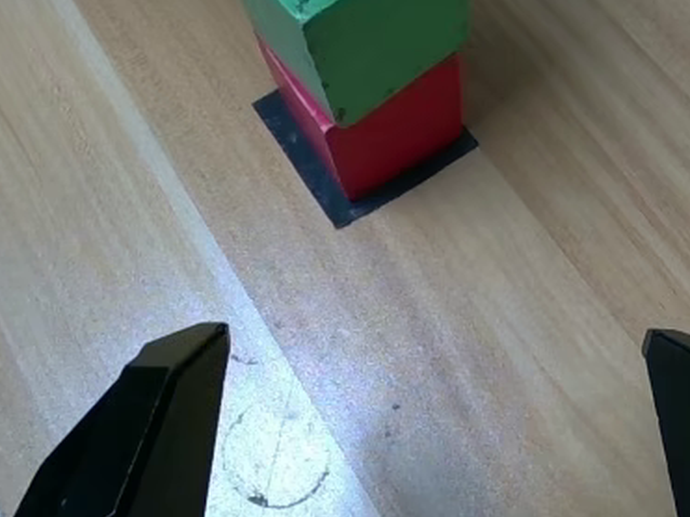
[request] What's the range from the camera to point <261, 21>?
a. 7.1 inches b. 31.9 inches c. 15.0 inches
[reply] a.
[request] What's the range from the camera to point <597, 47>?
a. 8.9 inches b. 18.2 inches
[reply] a.
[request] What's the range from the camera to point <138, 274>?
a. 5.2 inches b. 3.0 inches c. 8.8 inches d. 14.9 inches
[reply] c.
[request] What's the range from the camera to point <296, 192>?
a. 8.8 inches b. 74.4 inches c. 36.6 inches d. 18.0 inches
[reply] a.
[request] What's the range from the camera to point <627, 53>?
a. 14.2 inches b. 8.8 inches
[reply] b.
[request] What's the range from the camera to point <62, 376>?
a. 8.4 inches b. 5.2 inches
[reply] a.
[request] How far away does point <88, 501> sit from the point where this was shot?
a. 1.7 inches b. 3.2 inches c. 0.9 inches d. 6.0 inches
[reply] b.
